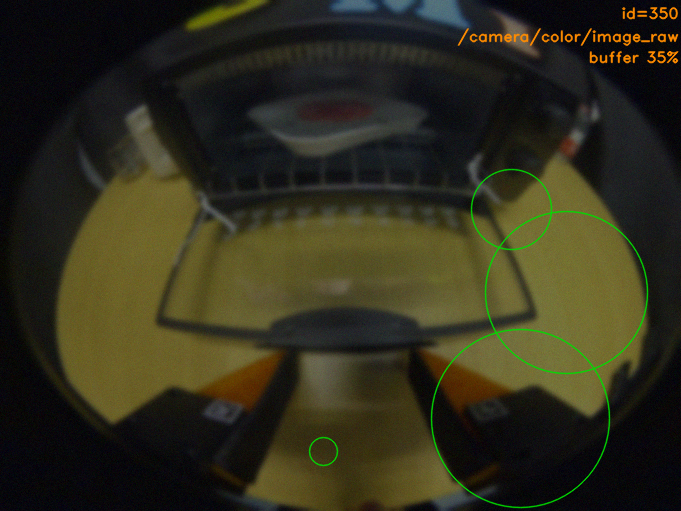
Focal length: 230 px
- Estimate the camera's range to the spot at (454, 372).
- approx. 96mm
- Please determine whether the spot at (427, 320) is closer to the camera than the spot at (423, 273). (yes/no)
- yes
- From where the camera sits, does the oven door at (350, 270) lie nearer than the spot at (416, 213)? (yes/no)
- yes
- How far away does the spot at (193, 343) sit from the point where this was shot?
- approx. 152mm
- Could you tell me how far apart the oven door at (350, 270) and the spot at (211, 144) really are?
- approx. 194mm
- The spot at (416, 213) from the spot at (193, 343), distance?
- approx. 252mm
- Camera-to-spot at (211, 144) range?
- approx. 169mm
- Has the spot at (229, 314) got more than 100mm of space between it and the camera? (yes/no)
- yes
